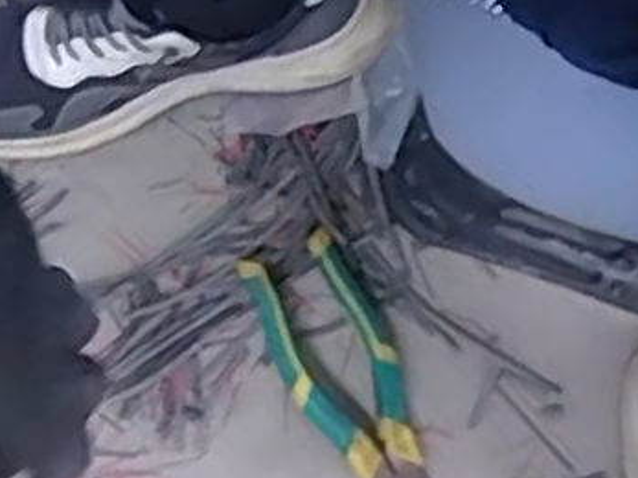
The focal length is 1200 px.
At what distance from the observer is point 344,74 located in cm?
69.0

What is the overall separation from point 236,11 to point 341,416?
218 millimetres

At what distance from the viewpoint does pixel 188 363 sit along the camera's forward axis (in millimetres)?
655

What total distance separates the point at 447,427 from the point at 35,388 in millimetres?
379

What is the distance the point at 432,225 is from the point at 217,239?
0.121m

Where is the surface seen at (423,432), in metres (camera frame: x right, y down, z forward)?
(0.056, 0.105, 0.653)

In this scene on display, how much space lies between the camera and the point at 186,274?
2.200ft

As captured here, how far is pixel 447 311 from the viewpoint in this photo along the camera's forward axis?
677mm

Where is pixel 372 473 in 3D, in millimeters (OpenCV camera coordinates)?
(28, 122, 628)

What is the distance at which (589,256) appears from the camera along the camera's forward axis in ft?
2.145

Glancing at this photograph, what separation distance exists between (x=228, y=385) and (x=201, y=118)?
16.0 cm

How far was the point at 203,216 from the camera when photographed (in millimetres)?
685

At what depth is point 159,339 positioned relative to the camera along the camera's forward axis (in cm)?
65.5

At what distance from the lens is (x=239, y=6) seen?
615 millimetres

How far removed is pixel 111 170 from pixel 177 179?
0.039 meters

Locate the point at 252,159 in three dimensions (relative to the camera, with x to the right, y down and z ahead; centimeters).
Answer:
(-3.8, -4.6, 69.2)

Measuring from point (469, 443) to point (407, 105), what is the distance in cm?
19.0

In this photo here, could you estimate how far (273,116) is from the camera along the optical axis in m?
0.694
